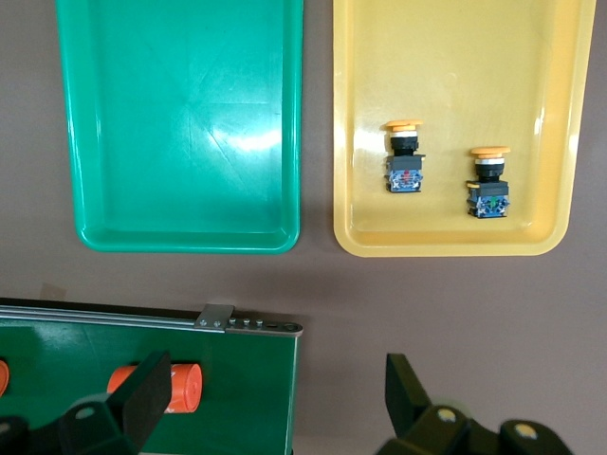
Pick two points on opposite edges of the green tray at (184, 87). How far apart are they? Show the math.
Real size ~ 25.0 cm
Opposite edges: (67, 127), (299, 127)
Size in the image = 299 - 67 = 232 px
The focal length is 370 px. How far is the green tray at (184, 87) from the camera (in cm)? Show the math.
Distance from the camera = focal length * real size / size in the image = 370 * 25.0 / 232 = 39.9 cm
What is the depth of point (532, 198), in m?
0.429
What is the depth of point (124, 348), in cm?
38.6
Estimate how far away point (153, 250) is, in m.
0.416
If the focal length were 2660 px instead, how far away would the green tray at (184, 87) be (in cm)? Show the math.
Distance from the camera = focal length * real size / size in the image = 2660 * 25.0 / 232 = 286.6 cm
